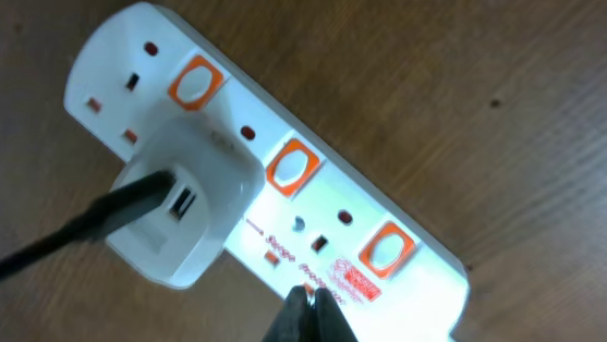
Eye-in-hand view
What is the distance between the camera and the spot at pixel <5, 12>?
A: 20 cm B: 51 cm C: 32 cm D: 13 cm
A
8 cm — is the spot at pixel <43, 24> closer than that to the camera?
A: Yes B: No
B
Which one's nearer, the spot at pixel <204, 234> or the spot at pixel <355, 20>?
A: the spot at pixel <355, 20> B: the spot at pixel <204, 234>
B
Compute the depth of the spot at pixel <157, 332> in camera coordinates.
A: 199 cm B: 97 cm C: 47 cm D: 23 cm
D
